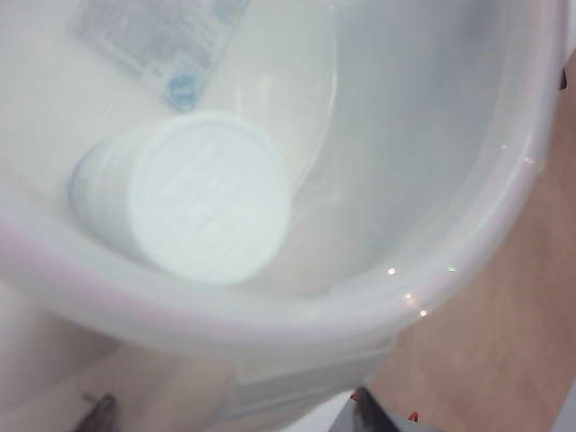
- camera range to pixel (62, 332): 134 mm
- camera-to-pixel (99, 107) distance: 138 mm
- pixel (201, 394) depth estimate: 159 mm
